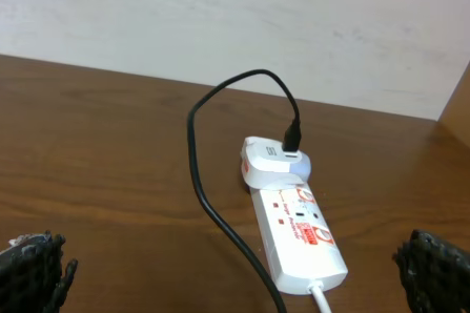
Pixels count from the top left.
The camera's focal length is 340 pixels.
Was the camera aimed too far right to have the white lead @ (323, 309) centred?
no
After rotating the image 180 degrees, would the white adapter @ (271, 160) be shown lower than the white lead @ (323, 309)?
yes
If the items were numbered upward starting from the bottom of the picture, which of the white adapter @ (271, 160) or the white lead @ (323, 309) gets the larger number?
the white adapter
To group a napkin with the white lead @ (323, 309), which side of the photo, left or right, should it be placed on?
right
